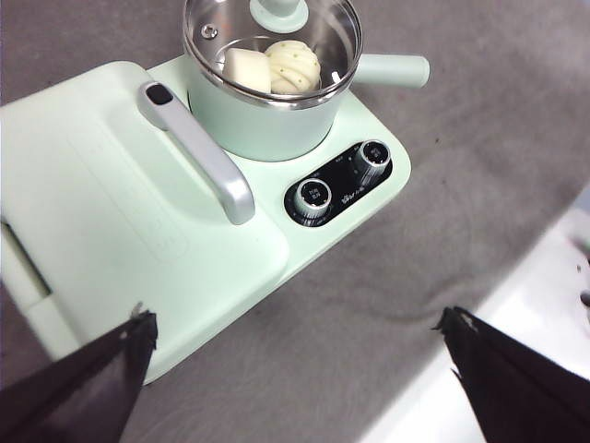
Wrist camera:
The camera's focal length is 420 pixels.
Q: distance camera the curved chrome handle
I need it in cm.
A: 33.1
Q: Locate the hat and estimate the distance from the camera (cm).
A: Not visible.
Q: How far off is the flat griddle lid @ <112, 212> from whoever took this picture? I need it in cm.
A: 32.9
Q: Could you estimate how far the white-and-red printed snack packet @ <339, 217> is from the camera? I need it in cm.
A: No white-and-red printed snack packet in this image.
